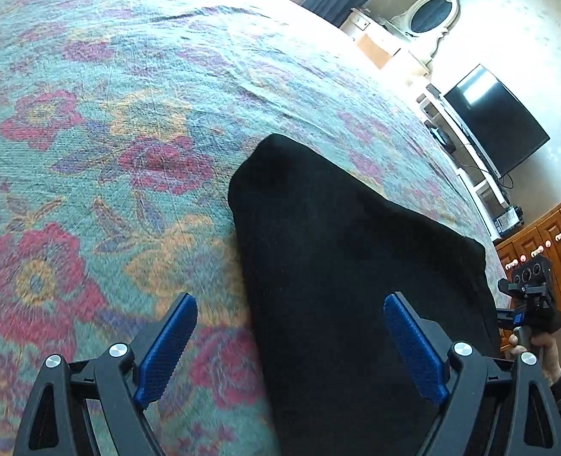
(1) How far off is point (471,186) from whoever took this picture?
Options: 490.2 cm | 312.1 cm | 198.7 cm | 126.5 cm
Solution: 126.5 cm
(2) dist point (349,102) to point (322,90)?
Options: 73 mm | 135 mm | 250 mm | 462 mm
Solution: 73 mm
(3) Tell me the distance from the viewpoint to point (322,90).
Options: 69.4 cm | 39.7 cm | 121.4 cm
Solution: 39.7 cm
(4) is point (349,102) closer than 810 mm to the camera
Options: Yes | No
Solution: Yes
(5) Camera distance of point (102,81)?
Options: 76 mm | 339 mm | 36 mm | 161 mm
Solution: 161 mm
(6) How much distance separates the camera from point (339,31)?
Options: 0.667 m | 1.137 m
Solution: 1.137 m
